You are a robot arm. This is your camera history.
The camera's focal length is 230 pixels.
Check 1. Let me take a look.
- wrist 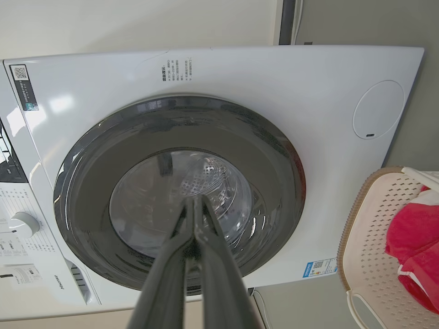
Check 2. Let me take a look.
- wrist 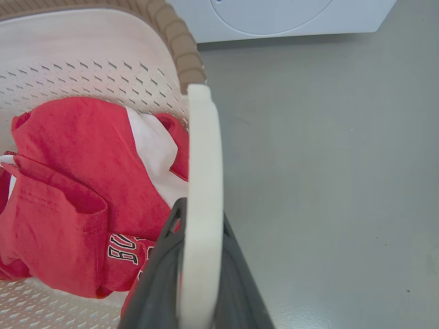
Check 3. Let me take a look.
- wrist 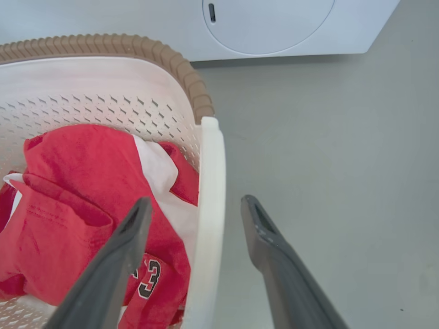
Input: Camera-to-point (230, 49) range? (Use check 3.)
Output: 24.6 centimeters
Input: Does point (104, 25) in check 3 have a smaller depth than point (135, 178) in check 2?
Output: No
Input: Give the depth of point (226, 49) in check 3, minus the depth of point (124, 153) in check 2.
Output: 8.9 centimeters
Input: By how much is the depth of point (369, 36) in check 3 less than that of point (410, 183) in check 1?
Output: 16.7 centimeters
